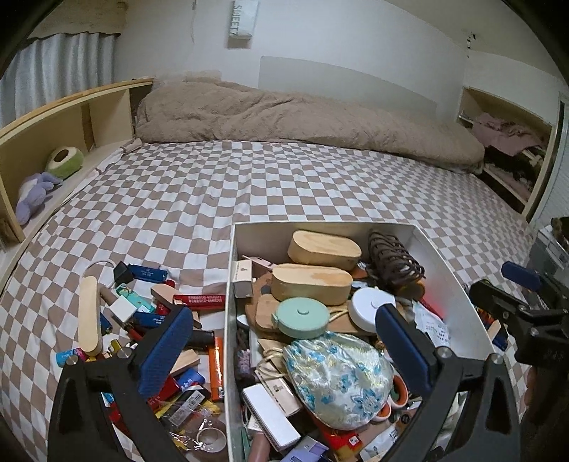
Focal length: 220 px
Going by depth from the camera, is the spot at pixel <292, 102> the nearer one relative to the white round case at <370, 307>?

No.

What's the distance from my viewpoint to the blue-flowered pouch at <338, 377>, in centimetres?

14.1 centimetres.

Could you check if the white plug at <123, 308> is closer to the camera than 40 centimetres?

Yes.

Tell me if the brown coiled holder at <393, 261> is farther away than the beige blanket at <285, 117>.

No.

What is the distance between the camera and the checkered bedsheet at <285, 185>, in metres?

0.561 metres.

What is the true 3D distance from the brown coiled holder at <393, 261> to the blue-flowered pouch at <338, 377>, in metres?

0.137 metres.

